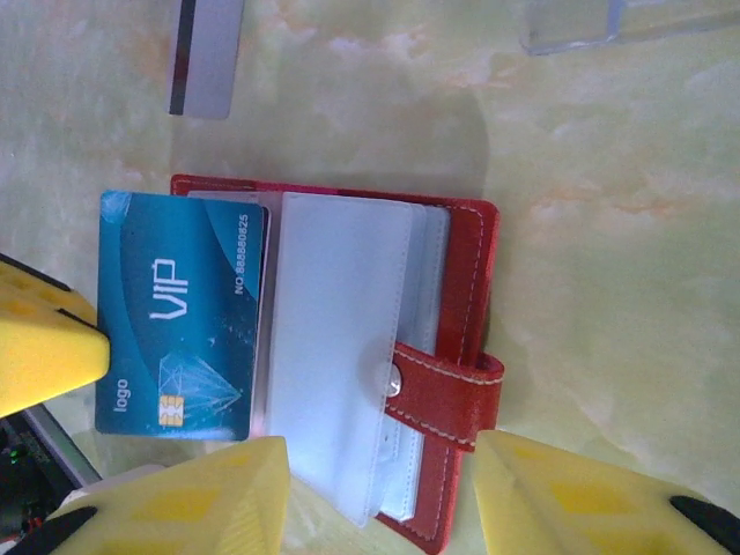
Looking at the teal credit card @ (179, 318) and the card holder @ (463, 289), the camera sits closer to the card holder.
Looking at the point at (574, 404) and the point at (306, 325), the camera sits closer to the point at (574, 404).
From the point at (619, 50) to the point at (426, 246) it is 6 centimetres.
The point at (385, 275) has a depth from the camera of 12 centimetres.
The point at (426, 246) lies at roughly 12 centimetres from the camera.
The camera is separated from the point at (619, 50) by 10 centimetres.
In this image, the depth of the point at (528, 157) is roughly 12 centimetres.
